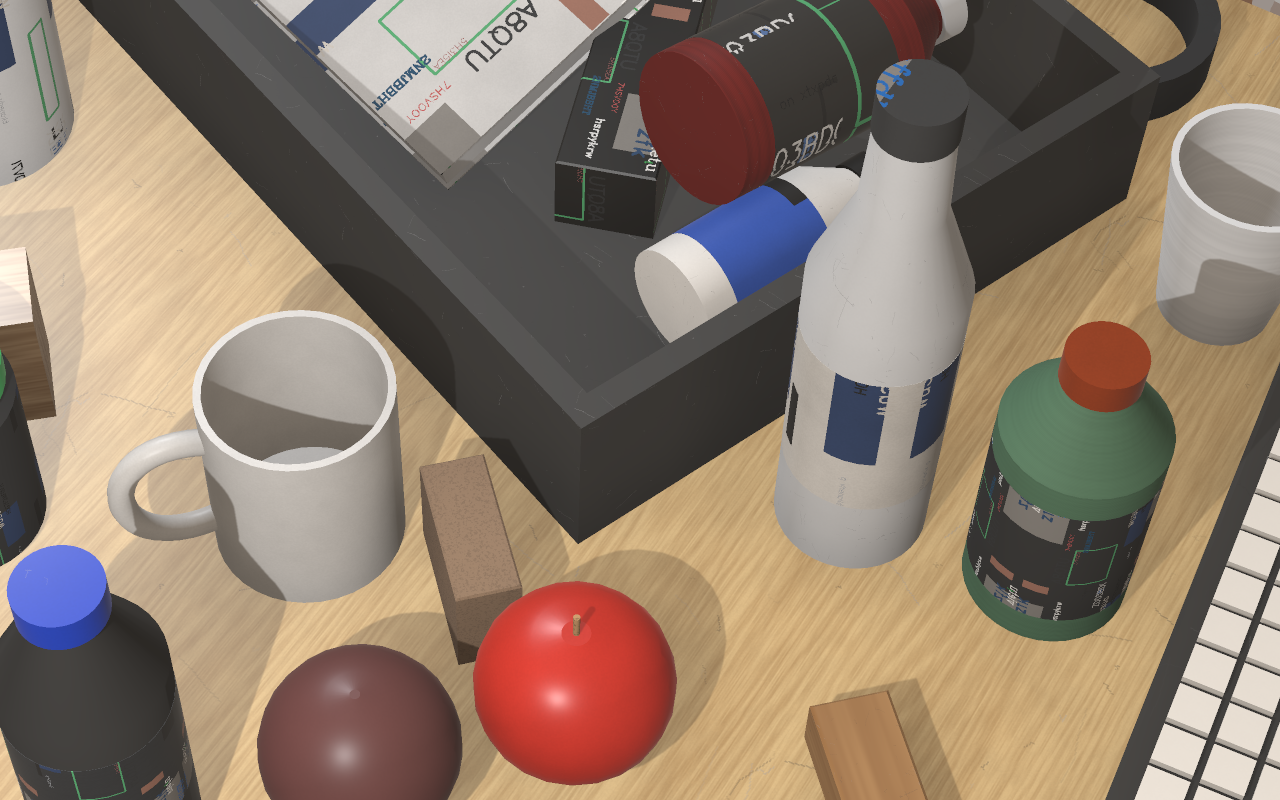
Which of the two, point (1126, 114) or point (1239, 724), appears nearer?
point (1239, 724)

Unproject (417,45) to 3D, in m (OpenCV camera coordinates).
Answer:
(-0.095, -0.152, 1.082)

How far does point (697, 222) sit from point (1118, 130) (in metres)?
0.181

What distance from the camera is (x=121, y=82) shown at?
3.668 feet

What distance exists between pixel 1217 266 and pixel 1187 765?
210 mm

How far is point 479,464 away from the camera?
943mm

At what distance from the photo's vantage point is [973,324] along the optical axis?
3.449 ft

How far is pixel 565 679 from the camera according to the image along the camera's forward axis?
86.7 centimetres

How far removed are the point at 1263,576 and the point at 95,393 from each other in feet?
1.521

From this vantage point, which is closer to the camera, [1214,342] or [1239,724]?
[1239,724]

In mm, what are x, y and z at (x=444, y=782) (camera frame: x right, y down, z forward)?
(-67, 131, 865)

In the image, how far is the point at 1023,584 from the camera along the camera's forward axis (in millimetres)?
934

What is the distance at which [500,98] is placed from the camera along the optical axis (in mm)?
1072

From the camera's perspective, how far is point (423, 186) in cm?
108.3

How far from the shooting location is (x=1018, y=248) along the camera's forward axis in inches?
41.70

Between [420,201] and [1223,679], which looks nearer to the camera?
[1223,679]

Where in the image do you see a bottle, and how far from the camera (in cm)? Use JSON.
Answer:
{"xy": [779, 86], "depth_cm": 99.3}

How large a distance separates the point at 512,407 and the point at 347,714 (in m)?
0.162
